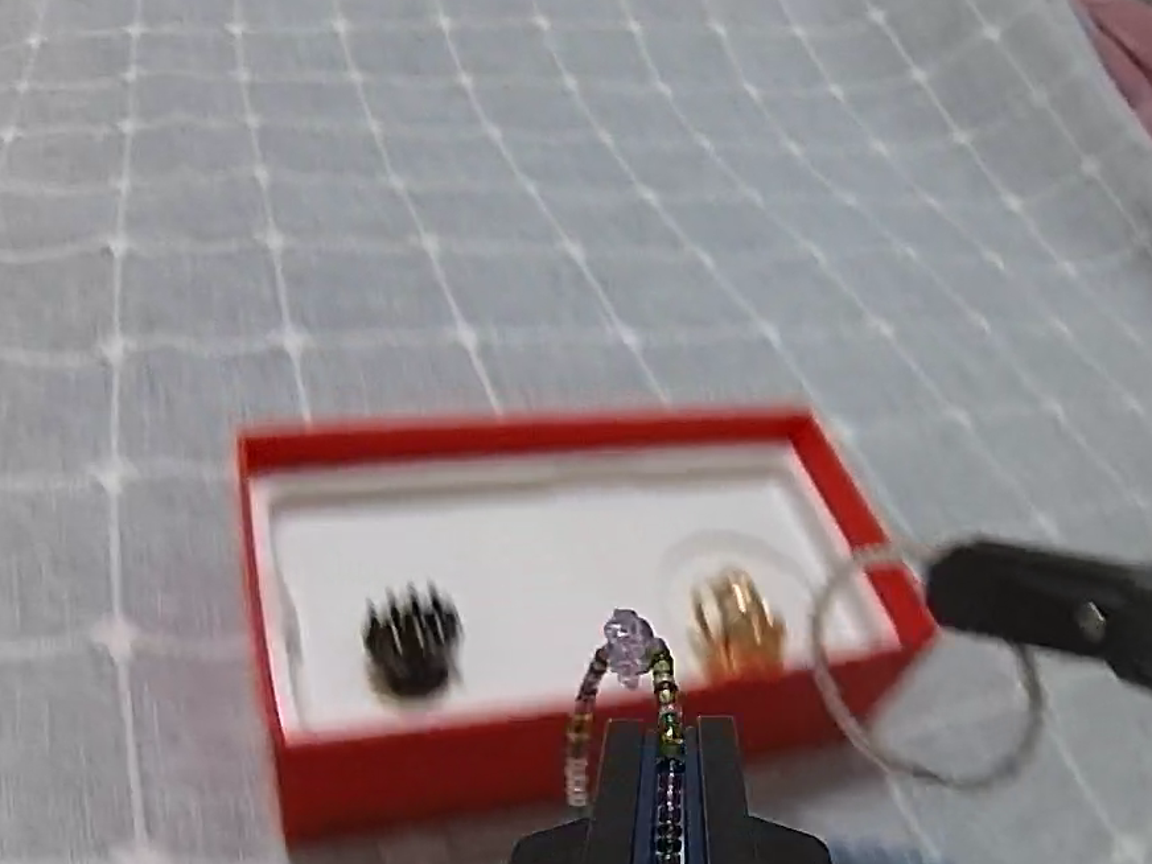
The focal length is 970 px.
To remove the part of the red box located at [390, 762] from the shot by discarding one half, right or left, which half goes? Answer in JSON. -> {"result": "left"}
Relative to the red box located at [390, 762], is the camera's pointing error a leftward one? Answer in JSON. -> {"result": "no"}
